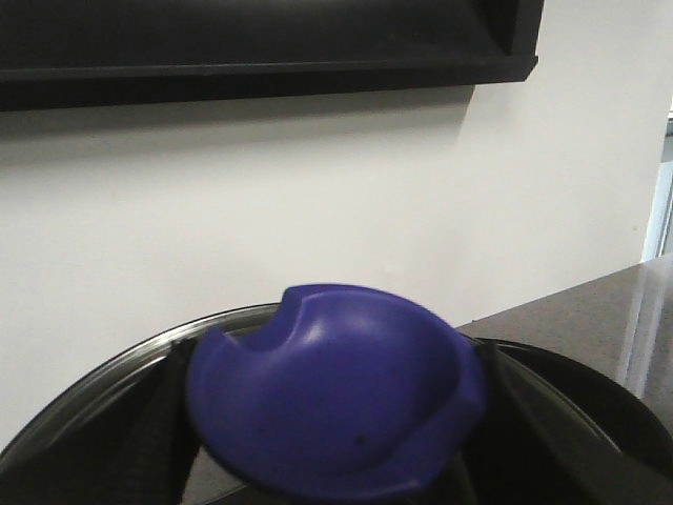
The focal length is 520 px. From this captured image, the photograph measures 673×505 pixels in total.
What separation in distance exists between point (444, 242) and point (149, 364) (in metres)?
0.446

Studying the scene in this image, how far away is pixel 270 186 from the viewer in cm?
45.9

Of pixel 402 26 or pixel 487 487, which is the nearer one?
pixel 487 487

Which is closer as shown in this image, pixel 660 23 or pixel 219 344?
pixel 219 344

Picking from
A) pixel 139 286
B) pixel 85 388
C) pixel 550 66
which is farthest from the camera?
pixel 550 66

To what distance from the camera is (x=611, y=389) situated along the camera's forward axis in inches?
13.05

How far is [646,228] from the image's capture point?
795 millimetres

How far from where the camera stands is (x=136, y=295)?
42.7 centimetres

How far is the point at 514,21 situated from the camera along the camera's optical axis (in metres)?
0.465

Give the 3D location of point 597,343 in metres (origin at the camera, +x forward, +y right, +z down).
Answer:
(0.605, 0.301, 0.129)

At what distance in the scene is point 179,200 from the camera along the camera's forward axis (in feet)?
1.379

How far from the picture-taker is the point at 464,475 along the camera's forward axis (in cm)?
9.9

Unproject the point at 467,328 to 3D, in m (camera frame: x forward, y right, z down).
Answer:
(0.632, 0.158, 0.118)

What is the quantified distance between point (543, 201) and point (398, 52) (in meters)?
0.324

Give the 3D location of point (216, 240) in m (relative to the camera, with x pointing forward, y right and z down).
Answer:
(0.448, -0.105, 0.008)

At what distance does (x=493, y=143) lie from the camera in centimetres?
57.8

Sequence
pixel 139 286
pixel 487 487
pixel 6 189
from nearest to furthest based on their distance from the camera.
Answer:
pixel 487 487
pixel 6 189
pixel 139 286

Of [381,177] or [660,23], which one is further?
[660,23]

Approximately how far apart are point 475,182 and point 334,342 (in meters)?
0.505

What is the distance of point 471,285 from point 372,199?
7.81 inches

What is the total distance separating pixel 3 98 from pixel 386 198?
33.8 centimetres

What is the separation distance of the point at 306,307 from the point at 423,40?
0.386 meters

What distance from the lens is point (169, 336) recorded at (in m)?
0.193
